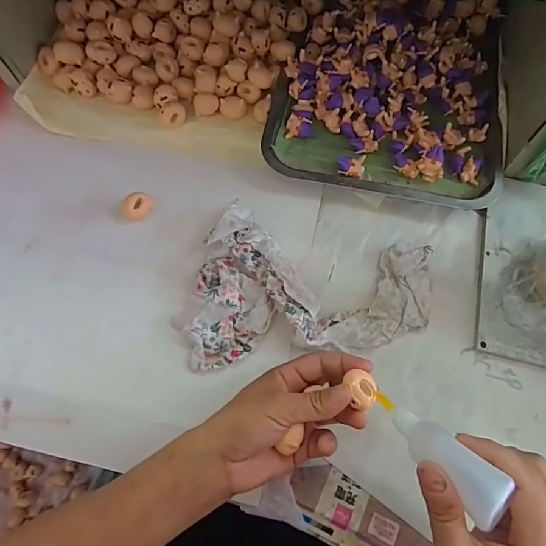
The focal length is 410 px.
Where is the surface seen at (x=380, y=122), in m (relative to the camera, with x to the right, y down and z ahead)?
(0.123, -0.172, 0.445)

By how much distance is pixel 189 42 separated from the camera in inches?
18.23

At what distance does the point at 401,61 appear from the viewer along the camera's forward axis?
17.60 inches

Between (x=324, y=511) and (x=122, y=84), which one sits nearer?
(x=324, y=511)

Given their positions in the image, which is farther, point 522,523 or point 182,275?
point 182,275

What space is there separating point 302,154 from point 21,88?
0.32m

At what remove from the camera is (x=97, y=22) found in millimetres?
474

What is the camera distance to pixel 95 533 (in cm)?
30.7

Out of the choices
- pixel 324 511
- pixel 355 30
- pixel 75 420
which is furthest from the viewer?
pixel 355 30

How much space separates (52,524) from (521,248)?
47.0 centimetres

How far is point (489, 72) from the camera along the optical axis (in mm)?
464

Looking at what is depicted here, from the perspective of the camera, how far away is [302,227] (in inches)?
16.84

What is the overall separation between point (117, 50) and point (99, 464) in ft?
1.42

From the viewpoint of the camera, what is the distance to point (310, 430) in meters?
0.34

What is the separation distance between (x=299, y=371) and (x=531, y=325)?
22.4 cm

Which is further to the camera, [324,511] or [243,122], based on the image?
[243,122]

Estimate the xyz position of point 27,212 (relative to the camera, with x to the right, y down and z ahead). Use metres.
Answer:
(-0.253, -0.064, 0.447)

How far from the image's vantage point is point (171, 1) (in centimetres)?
46.4

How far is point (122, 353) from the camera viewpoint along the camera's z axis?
0.40 meters

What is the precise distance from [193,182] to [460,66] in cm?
34.8

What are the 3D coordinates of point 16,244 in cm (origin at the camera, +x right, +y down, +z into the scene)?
(-25.6, -3.1, 43.6)

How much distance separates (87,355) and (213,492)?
0.568ft

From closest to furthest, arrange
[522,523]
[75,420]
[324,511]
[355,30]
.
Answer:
[522,523]
[324,511]
[75,420]
[355,30]
